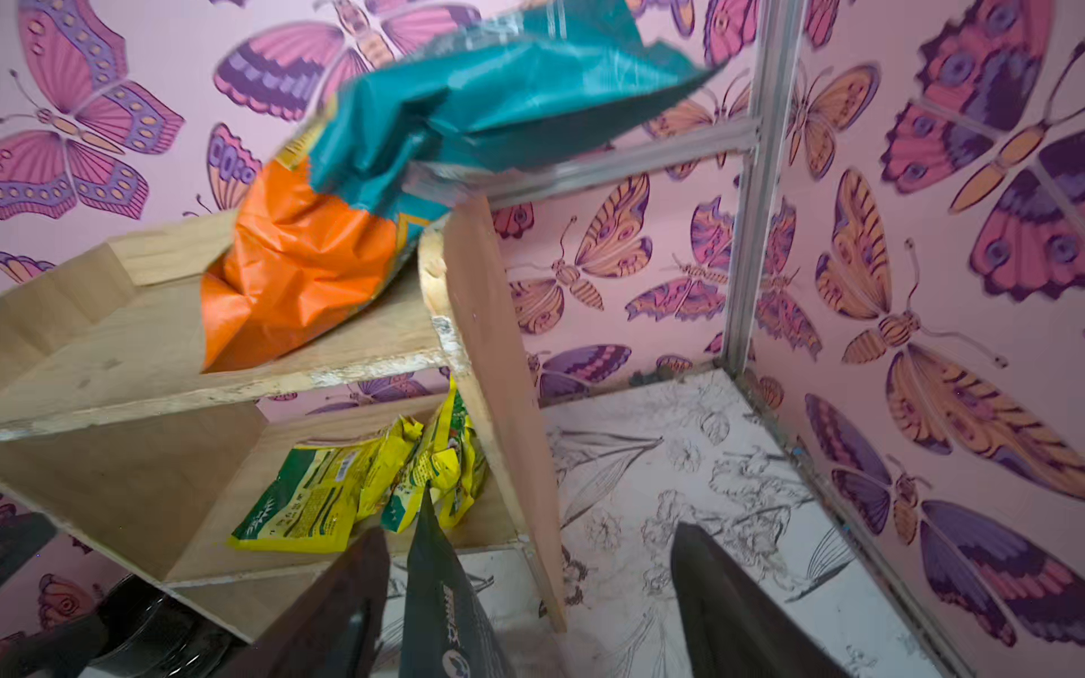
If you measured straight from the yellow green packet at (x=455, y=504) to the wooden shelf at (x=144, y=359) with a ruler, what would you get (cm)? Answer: 27.1
